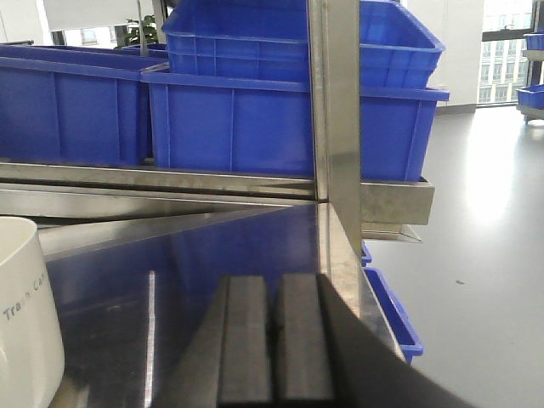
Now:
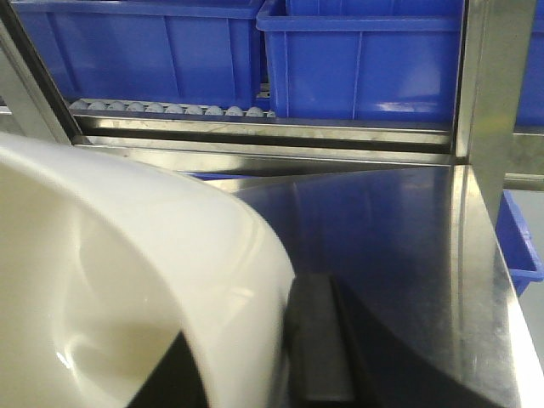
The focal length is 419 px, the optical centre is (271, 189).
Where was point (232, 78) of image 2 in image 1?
[118, 139]
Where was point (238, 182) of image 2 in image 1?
[111, 224]
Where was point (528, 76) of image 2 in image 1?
[369, 132]
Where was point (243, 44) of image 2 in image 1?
[130, 106]
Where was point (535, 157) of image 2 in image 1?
[387, 203]
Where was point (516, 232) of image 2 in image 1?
[396, 315]
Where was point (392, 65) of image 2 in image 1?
[262, 121]
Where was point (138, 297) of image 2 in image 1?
out of view
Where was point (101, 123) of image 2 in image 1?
out of view
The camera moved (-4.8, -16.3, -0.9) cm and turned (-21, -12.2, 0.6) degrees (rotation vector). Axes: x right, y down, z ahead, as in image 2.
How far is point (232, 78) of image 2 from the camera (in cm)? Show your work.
In image 1: (118, 139)
Lens distortion: small
Without the rotation = (118, 139) rotated by (21, 12.2, -0.6) degrees = (201, -23)
Parallax in y = -23 - 78 = -101 px
Pixels from centre = -23 - 189 = -212 px
Depth = (focal length · move down - pixels from centre · move ahead) / parallax = (419 · (-16.3) - (-212) · (-0.9)) / (-101) = (-6829.7 - 190.8) / (-101) = -7020.5 / (-101) = 69.5 cm
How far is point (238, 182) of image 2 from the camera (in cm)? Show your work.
In image 1: (111, 224)
Lens distortion: small
Without the rotation = (111, 224) rotated by (21, 12.2, -0.6) degrees = (203, 70)
Parallax in y = 70 - 182 = -112 px
Pixels from centre = 70 - 189 = -119 px
Depth = (focal length · move down - pixels from centre · move ahead) / parallax = (419 · (-16.3) - (-119) · (-0.9)) / (-112) = (-6829.7 - 107.1) / (-112) = -6936.8 / (-112) = 61.9 cm
